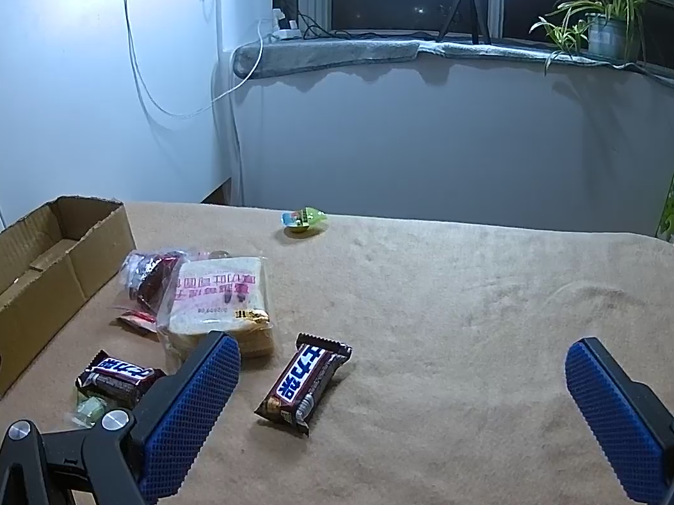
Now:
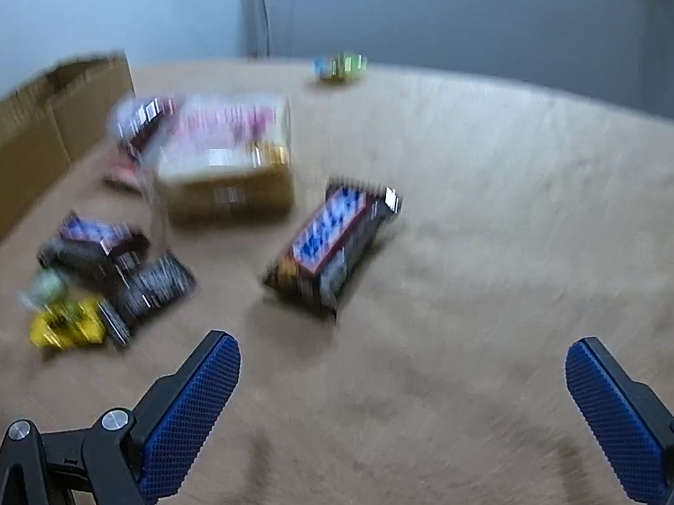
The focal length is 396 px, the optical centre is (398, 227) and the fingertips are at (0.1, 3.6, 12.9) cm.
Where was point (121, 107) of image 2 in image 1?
[127, 260]
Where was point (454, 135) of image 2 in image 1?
[396, 280]
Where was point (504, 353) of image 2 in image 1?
[424, 454]
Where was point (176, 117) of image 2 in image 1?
[175, 274]
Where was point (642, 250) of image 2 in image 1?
[544, 365]
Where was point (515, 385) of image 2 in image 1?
[431, 474]
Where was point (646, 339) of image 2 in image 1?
[535, 438]
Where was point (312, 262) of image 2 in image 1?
[289, 396]
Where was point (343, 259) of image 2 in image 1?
[311, 393]
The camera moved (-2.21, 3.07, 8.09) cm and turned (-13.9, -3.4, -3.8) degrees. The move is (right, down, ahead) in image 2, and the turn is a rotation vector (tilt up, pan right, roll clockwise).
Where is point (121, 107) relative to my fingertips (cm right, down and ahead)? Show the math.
In image 1: (127, 260)
Lens distortion: too large to triangulate
Depth ~ 23.6 cm
Right of the camera ~ -21.1 cm
Down from the camera ~ -9.2 cm
From the fingertips = (right, down, depth) - fingertips = (-21.1, -9.2, 23.6) - (0.1, 3.6, 12.9) = (-21.2, -12.8, 10.7) cm
Would closing now pinch that exact spot? no
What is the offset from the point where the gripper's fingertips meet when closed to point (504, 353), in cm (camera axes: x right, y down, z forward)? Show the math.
In image 1: (424, 454)
Lens distortion: large, but it has little effect on this depth
Without the rotation = (424, 454) rotated by (13.9, 3.4, 3.8) degrees = (433, 342)
Disparity in x = 433 - 504 = -71 px
Pixels from centre = 433 - 398 = 35 px
Depth = (focal length * move right - pixels from centre * move ahead) / disparity = (396 * (-2.21) - 35 * 8.09) / (-71) = (-875.16 - 283.15) / (-71) = -1158.31 / (-71) = 16.3 cm
Right of the camera ~ 4.6 cm
Down from the camera ~ 5.5 cm
From the fingertips = (right, down, depth) - fingertips = (4.6, 5.5, 16.3) - (0.1, 3.6, 12.9) = (4.5, 1.9, 3.4) cm
Would closing now pinch that exact spot? no
